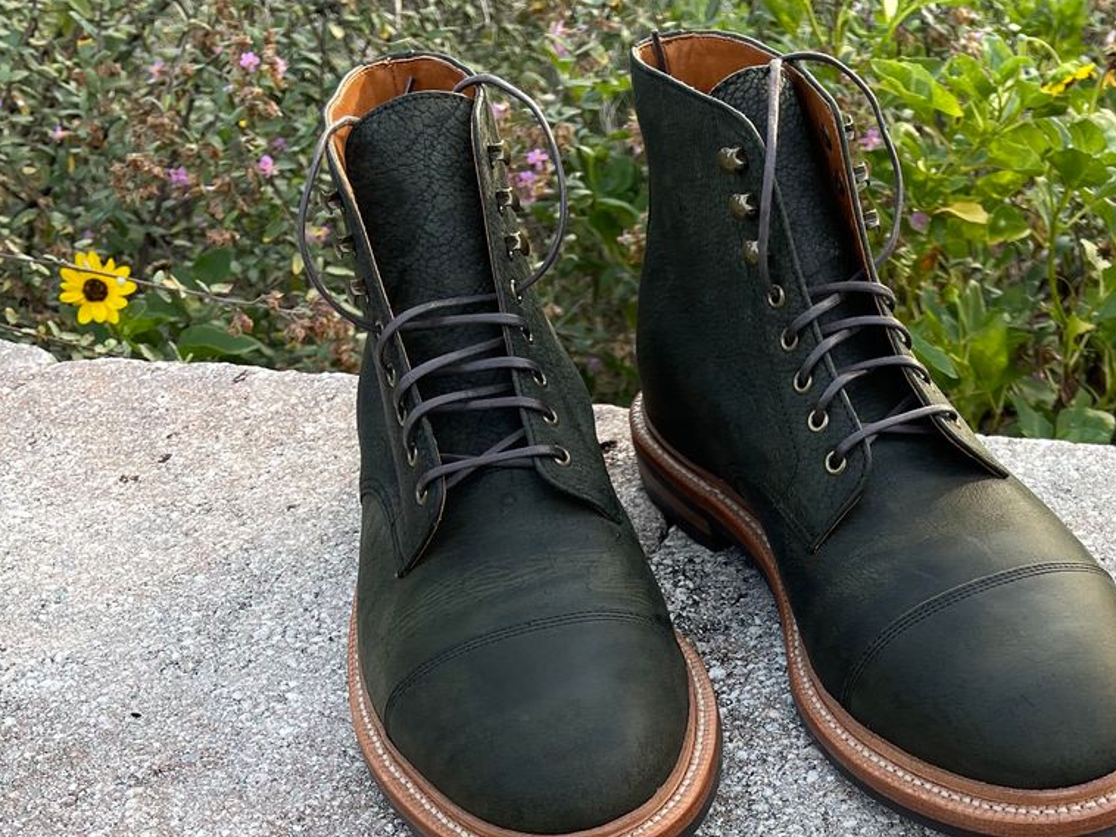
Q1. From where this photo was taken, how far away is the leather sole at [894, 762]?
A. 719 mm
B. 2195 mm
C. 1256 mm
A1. A.

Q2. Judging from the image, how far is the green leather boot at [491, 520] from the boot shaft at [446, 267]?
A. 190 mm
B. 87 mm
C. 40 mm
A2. B.

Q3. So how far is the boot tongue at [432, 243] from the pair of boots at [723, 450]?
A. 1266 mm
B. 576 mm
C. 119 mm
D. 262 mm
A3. C.

